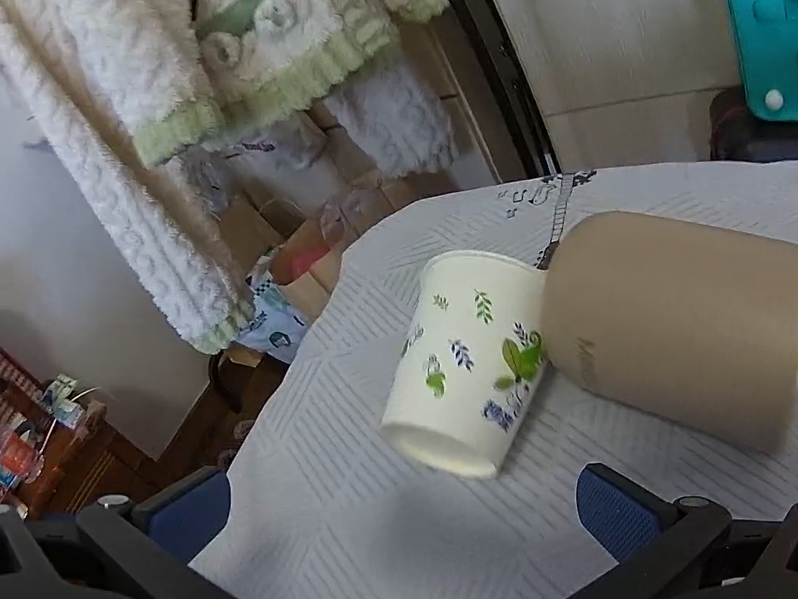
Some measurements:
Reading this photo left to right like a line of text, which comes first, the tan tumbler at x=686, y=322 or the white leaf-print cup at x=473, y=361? The white leaf-print cup
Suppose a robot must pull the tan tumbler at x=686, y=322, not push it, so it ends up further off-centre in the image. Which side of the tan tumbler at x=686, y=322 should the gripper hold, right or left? Right
